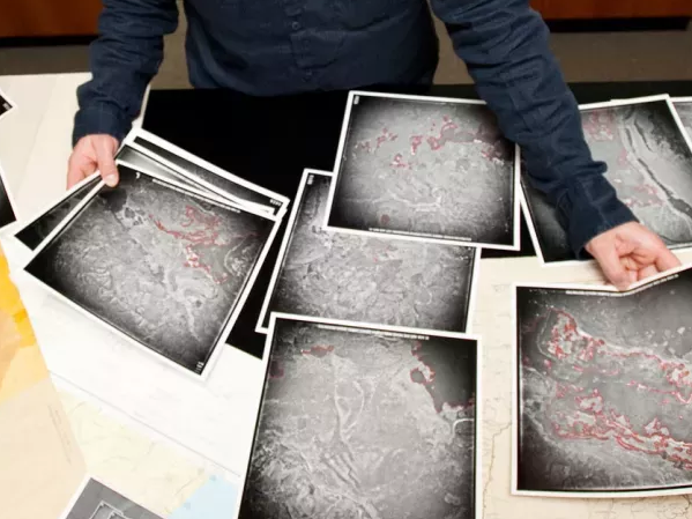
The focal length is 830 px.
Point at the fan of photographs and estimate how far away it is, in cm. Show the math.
Position in the image: (156, 249)
Opposite edges: (17, 239), (265, 253)
Size in the image = √((265 - 17)² + (253 - 239)²) = 248 px
Actual size ≈ 26.4 cm
Depth = focal length × actual size / size in the image = 830 × 26.4 / 248 = 88.4 cm
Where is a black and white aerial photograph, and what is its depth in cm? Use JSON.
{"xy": [639, 390], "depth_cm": 75.6}
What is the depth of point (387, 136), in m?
0.938
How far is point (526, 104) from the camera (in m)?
0.863
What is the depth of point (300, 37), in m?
0.948
